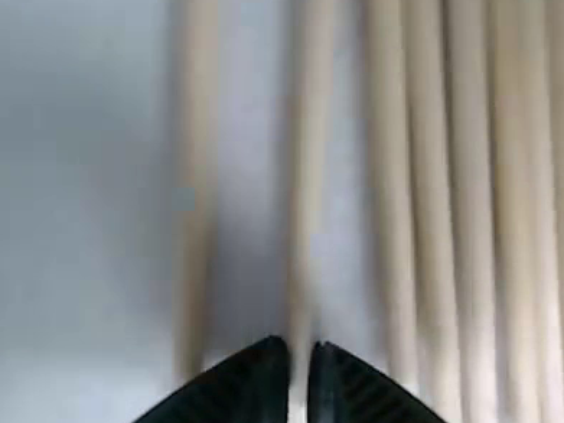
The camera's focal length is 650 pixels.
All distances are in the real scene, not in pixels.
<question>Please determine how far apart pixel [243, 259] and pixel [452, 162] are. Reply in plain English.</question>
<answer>Taking depth into account, pixel [243, 259] and pixel [452, 162] are 1.9 in apart.</answer>
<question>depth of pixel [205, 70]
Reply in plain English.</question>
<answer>The scene depth at pixel [205, 70] is 5.0 in.</answer>
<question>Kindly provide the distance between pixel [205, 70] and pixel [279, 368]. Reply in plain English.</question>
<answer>The actual distance between pixel [205, 70] and pixel [279, 368] is close to 2.3 in.</answer>
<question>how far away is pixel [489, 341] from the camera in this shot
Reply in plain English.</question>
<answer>Looking through the camera, pixel [489, 341] is about 5.4 in away.</answer>
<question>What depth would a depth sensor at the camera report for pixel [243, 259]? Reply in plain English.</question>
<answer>As far as I can tell, pixel [243, 259] is 5.4 in from the camera.</answer>
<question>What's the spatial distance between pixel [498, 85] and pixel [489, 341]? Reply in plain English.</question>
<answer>The estimated distance from pixel [489, 341] to pixel [498, 85] is 2.1 in.</answer>
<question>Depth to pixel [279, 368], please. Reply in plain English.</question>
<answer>From where the picture was taken, pixel [279, 368] is about 4.9 in away.</answer>
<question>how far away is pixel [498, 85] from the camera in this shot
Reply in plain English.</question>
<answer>The distance between the lens and pixel [498, 85] is 5.1 in.</answer>
